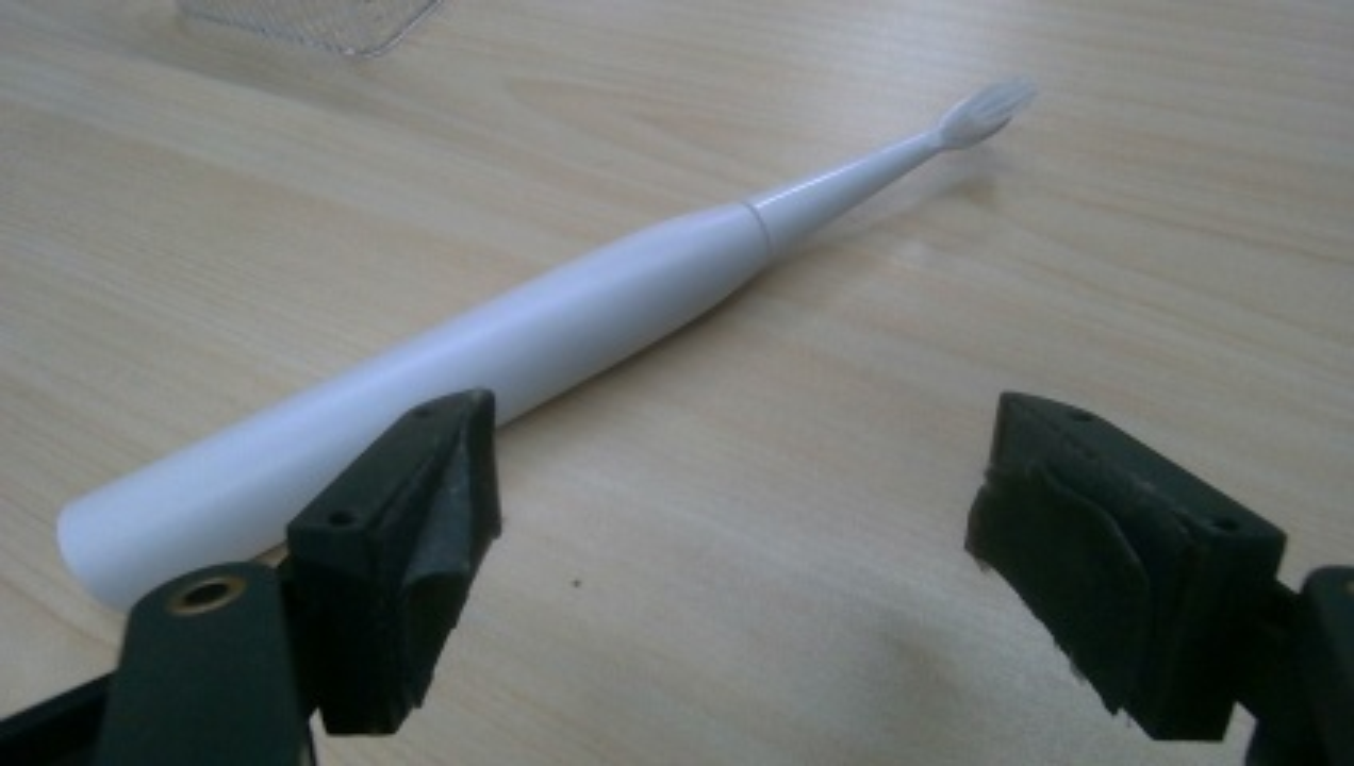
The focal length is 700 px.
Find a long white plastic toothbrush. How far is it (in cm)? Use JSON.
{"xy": [199, 512], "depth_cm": 13.7}
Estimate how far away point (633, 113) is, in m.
0.21
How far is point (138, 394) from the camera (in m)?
0.17
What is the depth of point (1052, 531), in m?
0.08
